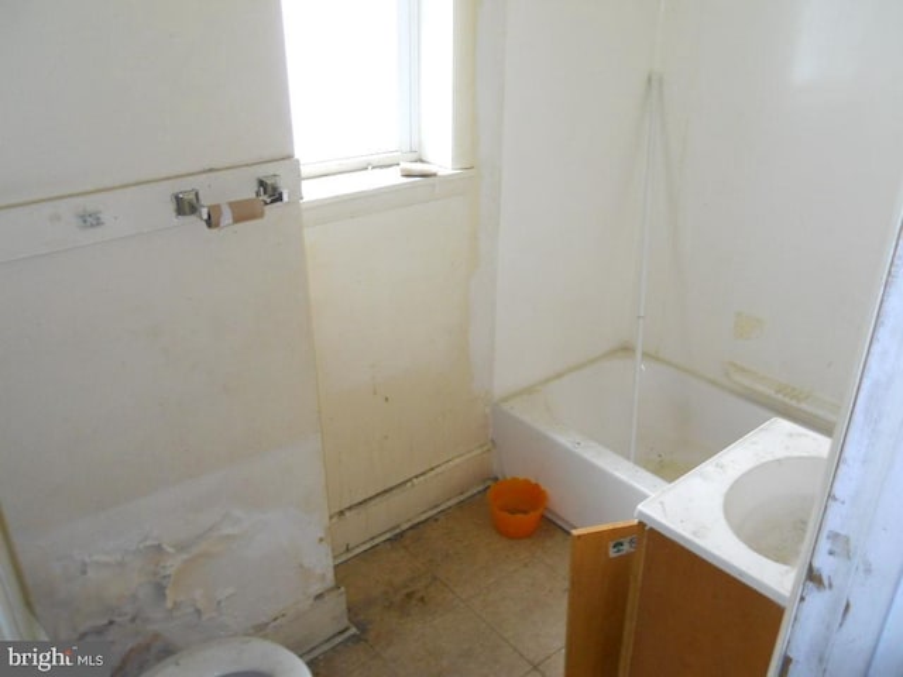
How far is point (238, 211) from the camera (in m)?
1.412
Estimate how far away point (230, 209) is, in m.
1.377
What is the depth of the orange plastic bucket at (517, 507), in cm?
239.8
